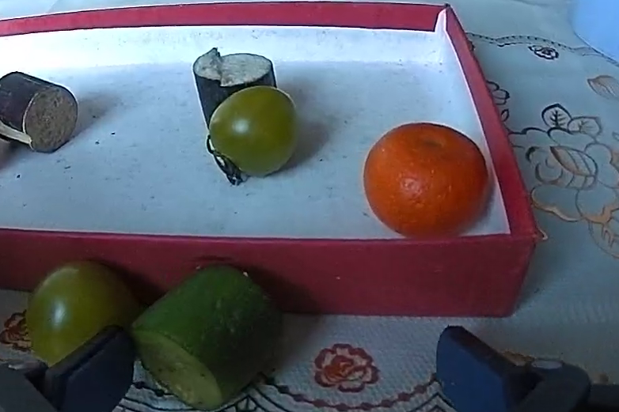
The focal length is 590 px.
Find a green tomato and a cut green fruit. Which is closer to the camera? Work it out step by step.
Green tomato: pixel (256, 122), depth ≈ 21.8 cm
Cut green fruit: pixel (212, 333), depth ≈ 14.3 cm
Depths: 14.3 < 21.8
Closer: cut green fruit
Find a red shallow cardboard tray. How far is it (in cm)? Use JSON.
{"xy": [133, 194], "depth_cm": 23.2}
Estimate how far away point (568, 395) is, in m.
0.076
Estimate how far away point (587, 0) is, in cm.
33.9
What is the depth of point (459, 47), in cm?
26.7
